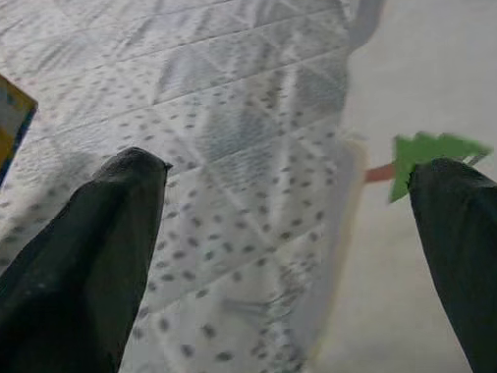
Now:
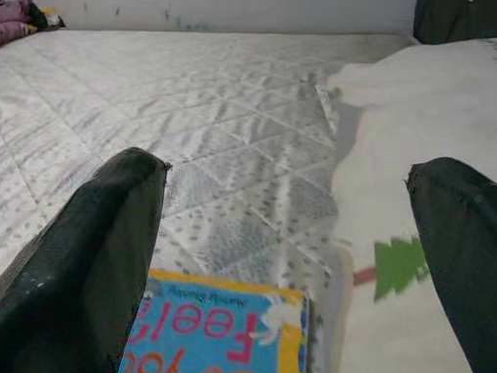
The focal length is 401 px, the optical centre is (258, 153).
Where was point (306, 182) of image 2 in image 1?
[315, 73]
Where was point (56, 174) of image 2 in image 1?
[38, 50]
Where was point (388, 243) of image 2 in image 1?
[411, 138]
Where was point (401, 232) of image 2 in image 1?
[427, 126]
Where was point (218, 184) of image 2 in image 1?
[217, 70]
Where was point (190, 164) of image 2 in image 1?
[187, 47]
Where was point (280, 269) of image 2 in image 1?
[280, 163]
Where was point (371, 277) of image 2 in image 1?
[387, 176]
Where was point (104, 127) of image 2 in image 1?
[91, 1]
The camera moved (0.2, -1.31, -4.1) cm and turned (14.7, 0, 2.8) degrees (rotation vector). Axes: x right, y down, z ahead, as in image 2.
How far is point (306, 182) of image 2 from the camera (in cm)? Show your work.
In image 1: (315, 73)
Lens distortion: small
Corrected for the turn = (315, 73) rotated by (-14.7, 0, -2.8) degrees = (313, 174)
Disparity in y = 174 - 182 = -8 px, too small to triangulate
Estimated depth ≈ 53.2 cm
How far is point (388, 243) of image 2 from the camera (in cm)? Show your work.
In image 1: (411, 138)
Lens distortion: small
Corrected for the turn = (411, 138) rotated by (-14.7, 0, -2.8) degrees = (416, 235)
Disparity in x = 416 - 388 = 28 px
Pixels from centre = 416 - 258 = 158 px
Depth = (focal length · move right - pixels from centre · move ahead) / disparity = (401 · 0.2 - 158 · (-4.1)) / 28 = (80.2 - (-647.8)) / 28 = 728 / 28 = 26.0 cm
